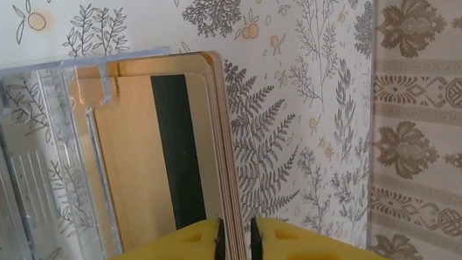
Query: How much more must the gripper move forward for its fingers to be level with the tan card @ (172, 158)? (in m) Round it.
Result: About 0.02 m
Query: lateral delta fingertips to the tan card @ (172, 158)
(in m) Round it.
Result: Left: 0.02 m
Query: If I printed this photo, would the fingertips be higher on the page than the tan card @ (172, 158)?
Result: No
